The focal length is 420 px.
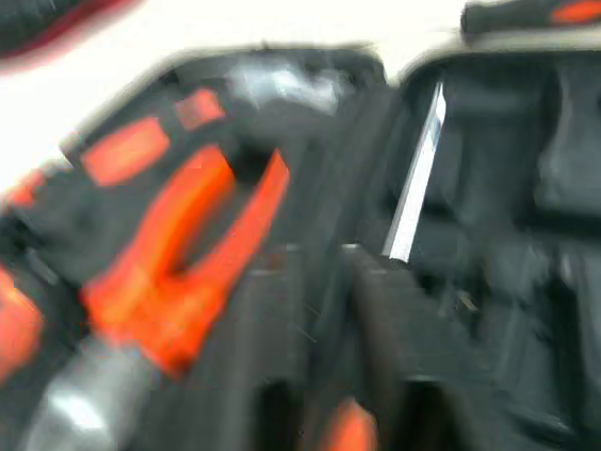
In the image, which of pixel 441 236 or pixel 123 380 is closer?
pixel 123 380

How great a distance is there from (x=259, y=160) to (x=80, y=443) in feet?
0.383

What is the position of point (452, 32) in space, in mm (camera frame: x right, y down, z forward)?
(96, -122, 271)

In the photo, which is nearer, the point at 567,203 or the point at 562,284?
the point at 562,284

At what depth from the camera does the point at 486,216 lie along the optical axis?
13.6cm

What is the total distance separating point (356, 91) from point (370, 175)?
6.3cm

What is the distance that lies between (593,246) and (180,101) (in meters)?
0.188

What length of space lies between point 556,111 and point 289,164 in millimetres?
105

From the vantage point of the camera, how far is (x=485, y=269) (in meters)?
0.120

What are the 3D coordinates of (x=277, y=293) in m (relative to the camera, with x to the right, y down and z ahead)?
(-0.004, 0.012, 0.076)

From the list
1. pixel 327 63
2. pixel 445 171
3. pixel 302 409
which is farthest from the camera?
pixel 327 63

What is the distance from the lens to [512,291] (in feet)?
0.376

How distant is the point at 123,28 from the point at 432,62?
32.8 cm

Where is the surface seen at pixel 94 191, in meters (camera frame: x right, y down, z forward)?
(-0.082, -0.014, 0.163)

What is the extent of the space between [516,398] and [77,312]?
0.422 feet

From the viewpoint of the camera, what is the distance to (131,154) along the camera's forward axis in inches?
6.90

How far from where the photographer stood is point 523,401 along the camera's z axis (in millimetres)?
99

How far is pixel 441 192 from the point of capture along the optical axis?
147 millimetres

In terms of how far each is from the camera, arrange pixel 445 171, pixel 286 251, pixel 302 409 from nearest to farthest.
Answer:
1. pixel 302 409
2. pixel 286 251
3. pixel 445 171

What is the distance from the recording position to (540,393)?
10.0 cm

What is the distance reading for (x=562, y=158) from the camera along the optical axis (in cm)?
14.4

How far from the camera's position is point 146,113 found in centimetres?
21.1
